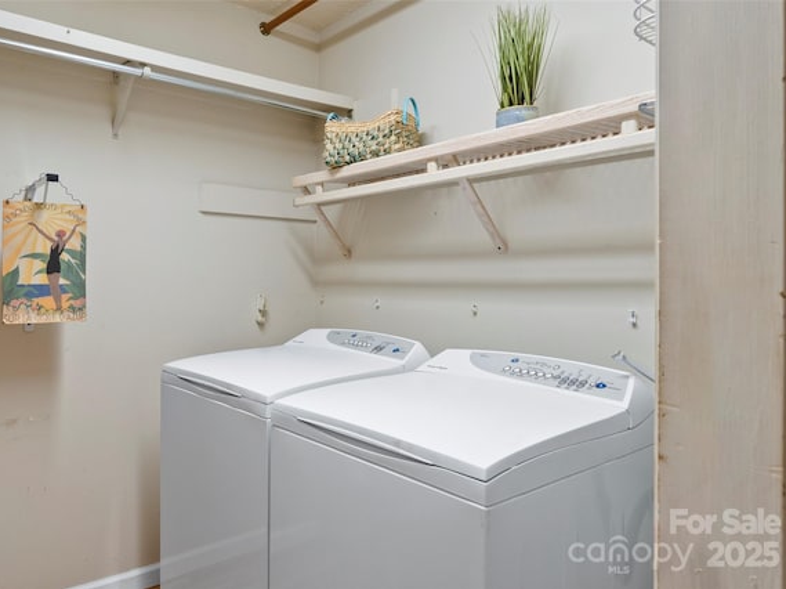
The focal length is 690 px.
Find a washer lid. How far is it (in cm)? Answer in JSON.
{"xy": [459, 415], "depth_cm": 145.7}
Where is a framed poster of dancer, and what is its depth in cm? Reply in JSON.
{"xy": [43, 262], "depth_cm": 201.4}
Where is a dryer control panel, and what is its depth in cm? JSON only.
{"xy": [557, 374], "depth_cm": 171.3}
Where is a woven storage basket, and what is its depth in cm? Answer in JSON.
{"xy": [370, 136], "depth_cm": 219.8}
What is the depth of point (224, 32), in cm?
256.9
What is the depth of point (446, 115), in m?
2.294
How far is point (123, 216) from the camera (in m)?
2.352
